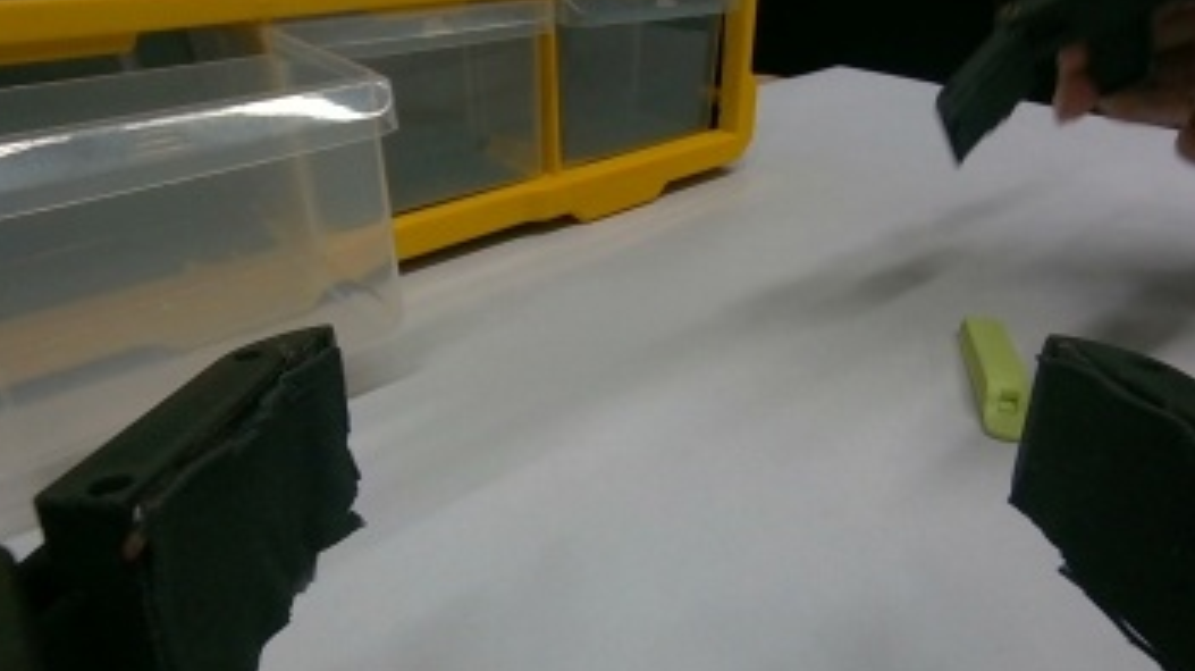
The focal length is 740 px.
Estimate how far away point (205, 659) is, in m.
0.068
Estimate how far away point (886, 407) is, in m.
0.244
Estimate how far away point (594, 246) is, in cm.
34.9
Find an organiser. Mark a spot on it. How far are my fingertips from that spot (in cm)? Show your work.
Where the fingertips would meet: pixel (676, 387), depth: about 11.4 cm
Organiser: pixel (454, 56), depth: about 30.3 cm
Ahead = object depth - fingertip depth = 30.3 - 11.4 = 18.9 cm
Right of the fingertips: about -7.5 cm
Down from the fingertips: about -12.3 cm
Straight-line distance = sqrt(ahead^2 + right^2 + down^2) = sqrt(18.9^2 + (-7.5)^2 + (-12.3)^2) = 23.8 cm
